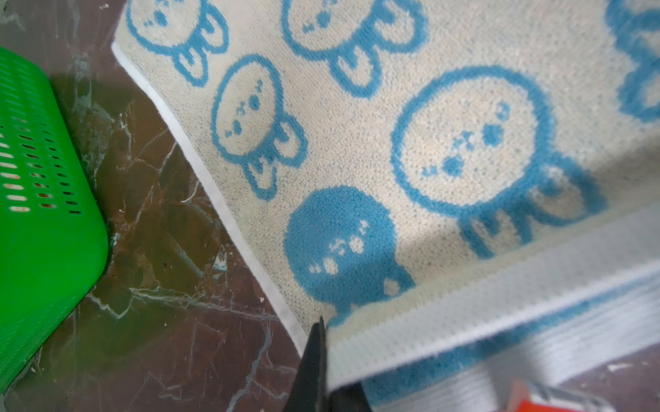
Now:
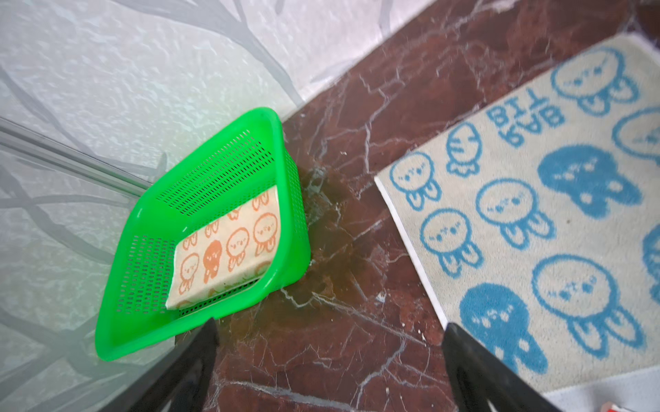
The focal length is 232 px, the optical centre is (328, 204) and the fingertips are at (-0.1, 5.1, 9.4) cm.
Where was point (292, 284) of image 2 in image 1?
[101, 284]
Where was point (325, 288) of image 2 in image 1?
[143, 275]
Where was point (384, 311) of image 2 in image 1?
[230, 285]
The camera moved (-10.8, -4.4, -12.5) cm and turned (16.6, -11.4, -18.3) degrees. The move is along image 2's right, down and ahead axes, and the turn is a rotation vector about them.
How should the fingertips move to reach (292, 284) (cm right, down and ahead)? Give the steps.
In image 1: (101, 284)
Lens distortion: small
Without the rotation = (101, 284) rotated by (-16.6, 11.4, 18.3) degrees = (140, 279)
Parallax in x = 140 - 292 = -152 px
Pixels from centre = 140 - 328 = -188 px
Depth = (focal length · move right - pixels from centre · move ahead) / parallax = (232 · (-10.8) - (-188) · (-12.5)) / (-152) = (-2505.6 - 2350) / (-152) = -4855.6 / (-152) = 31.9 cm
Right of the camera ≈ -5.1 cm
Down from the camera ≈ 10.3 cm
From the fingertips = (right, down, depth) - fingertips = (-5.1, 10.3, 31.9) - (-0.1, 5.1, 9.4) = (-5.0, 5.2, 22.5) cm
Between the fingers? no
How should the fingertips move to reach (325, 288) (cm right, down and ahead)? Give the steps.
In image 1: (143, 275)
Lens distortion: small
Without the rotation = (143, 275) rotated by (-16.6, 11.4, 18.3) degrees = (174, 285)
Parallax in x = 174 - 325 = -151 px
Pixels from centre = 174 - 328 = -154 px
Depth = (focal length · move right - pixels from centre · move ahead) / parallax = (232 · (-10.8) - (-154) · (-12.5)) / (-151) = (-2505.6 - 1925) / (-151) = -4430.6 / (-151) = 29.3 cm
Right of the camera ≈ -0.5 cm
Down from the camera ≈ 9.8 cm
From the fingertips = (right, down, depth) - fingertips = (-0.5, 9.8, 29.3) - (-0.1, 5.1, 9.4) = (-0.4, 4.7, 19.9) cm
Between the fingers? no
